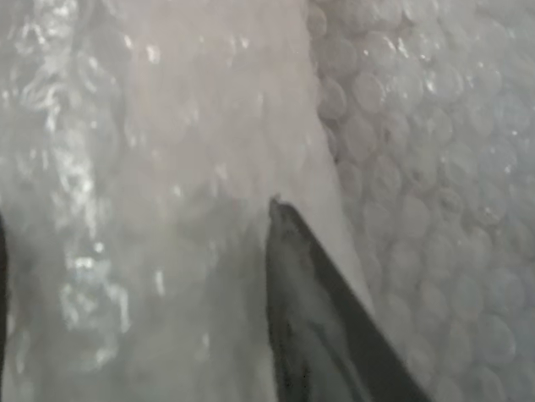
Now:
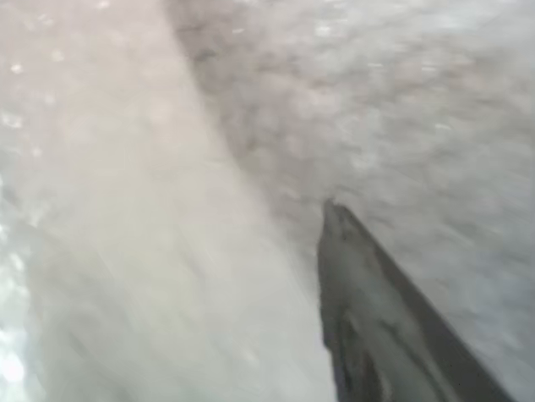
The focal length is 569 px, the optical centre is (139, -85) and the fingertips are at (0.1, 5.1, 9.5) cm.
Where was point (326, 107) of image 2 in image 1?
[477, 257]
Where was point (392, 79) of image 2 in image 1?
out of view
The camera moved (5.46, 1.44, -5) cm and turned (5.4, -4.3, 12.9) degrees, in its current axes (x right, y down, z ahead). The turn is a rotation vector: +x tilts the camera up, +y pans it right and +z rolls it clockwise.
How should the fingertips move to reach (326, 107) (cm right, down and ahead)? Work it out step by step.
Match in image 1: (477, 257)
Lens distortion: small
With the camera's turn undone = (477, 257) rotated by (-5.4, 4.3, -12.9) degrees = (644, 255)
Parallax in x = 644 − 326 = 318 px
Pixels from centre = 644 − 139 = 505 px
Depth = (focal length × move right − pixels from centre × move ahead) ÷ parallax = (569 × 5.46 − 505 × (-5)) ÷ 318 = (3106.74 − (-2525)) ÷ 318 = 5631.74 ÷ 318 = 17.7 cm
Right of the camera ≈ 5.8 cm
Down from the camera ≈ 5.6 cm
Offset = (right, down, depth) − fingertips = (5.8, 5.6, 17.7) − (0.1, 5.1, 9.5) = (5.7, 0.5, 8.2) cm
Is that point where the fingertips would close? no
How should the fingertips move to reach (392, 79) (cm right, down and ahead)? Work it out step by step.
Match in image 1: out of view, so can't triangulate
Estimated depth ≈ 17.8 cm
Right of the camera ≈ 7.9 cm
Down from the camera ≈ 4.8 cm
Offset = (right, down, depth) − fingertips = (7.9, 4.8, 17.8) − (0.1, 5.1, 9.5) = (7.8, -0.3, 8.3) cm
Is that point where the fingertips would close? no
